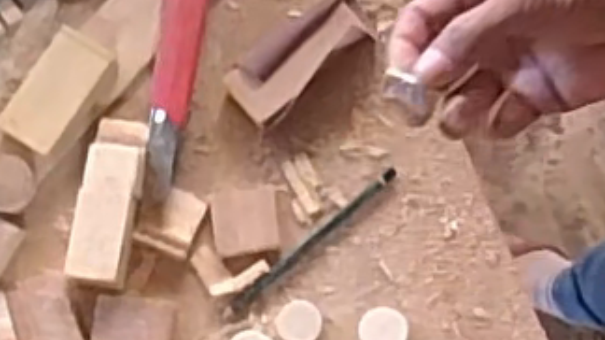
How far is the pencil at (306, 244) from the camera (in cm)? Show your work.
Edges: (230, 310), (396, 177)
Physical size parallel to the image plane: about 13.8 cm
Size in pixels = sqrt((396 - 230)^2 + (310 - 177)^2) = 213 px
Focal length: about 1050 px
Distance = focal length * physical size / size in pixels = 1050 * 13.8 / 213 = 68.0 cm
